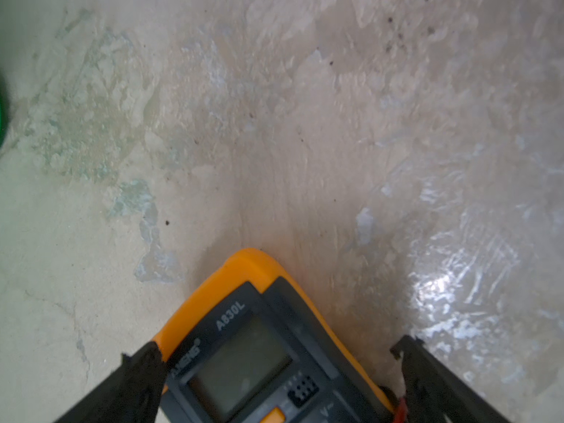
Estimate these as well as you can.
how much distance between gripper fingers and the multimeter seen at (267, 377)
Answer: 0.8 centimetres
